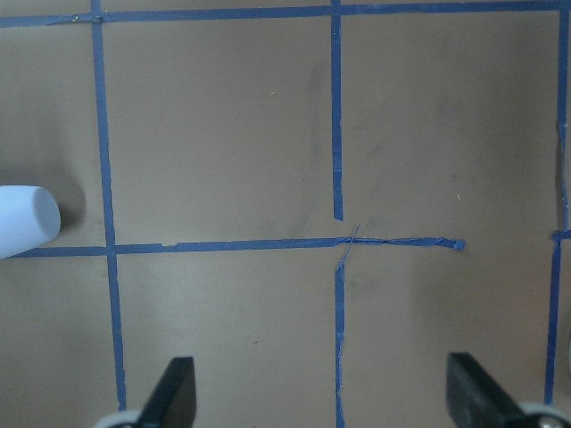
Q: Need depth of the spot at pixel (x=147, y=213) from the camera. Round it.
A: I'd say 45 cm.
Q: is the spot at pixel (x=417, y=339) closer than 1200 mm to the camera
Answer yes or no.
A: Yes
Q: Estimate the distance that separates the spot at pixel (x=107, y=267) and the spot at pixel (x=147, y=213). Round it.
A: Looks like 7 cm.
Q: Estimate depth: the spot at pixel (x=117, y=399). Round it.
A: That's 47 cm.
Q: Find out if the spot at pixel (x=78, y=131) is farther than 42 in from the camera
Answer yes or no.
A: No
